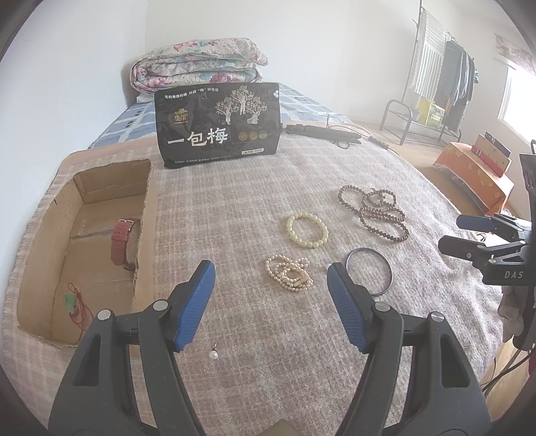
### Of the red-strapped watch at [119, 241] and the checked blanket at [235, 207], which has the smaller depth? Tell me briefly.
Closer: the red-strapped watch

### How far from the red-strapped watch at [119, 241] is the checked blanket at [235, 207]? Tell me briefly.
Somewhere around 6.5 in.

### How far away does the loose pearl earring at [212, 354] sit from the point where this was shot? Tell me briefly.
Its depth is about 5.8 in.

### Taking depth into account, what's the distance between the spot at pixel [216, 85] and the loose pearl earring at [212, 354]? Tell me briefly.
Best guess: 15.2 in.

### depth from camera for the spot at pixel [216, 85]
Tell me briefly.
Somewhere near 12.0 in.

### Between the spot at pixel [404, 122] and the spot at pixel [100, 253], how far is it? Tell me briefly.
About 107.2 in, straight-line.

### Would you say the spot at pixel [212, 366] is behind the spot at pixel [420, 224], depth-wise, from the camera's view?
no

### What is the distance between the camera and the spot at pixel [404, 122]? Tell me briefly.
About 74.5 in from the camera.

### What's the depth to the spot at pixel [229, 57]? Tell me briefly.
32.9 in or so.

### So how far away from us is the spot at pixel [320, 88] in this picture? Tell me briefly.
Depth: 61.8 in.

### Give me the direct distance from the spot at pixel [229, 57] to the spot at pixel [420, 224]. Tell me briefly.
About 42.7 in, straight-line.

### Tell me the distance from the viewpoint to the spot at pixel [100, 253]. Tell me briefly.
Roughly 7.8 in from the viewpoint.

